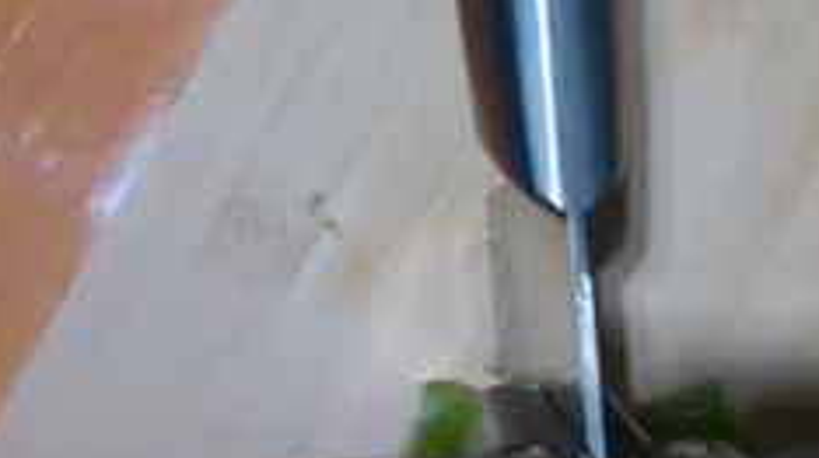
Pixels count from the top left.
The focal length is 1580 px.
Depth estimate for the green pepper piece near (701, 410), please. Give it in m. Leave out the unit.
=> 0.271
